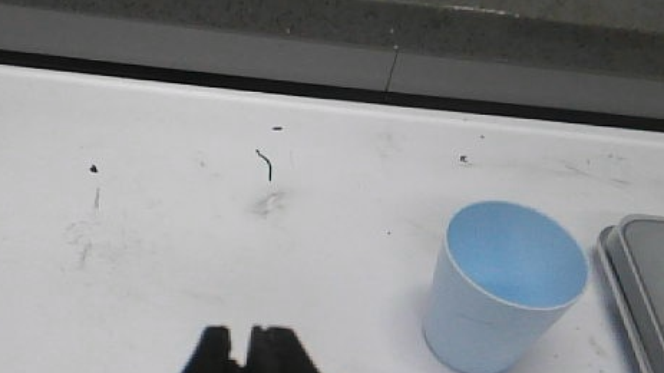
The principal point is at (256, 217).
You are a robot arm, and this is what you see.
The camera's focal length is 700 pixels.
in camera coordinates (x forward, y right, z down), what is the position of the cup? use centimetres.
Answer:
(42.8, 15.5, 3.2)
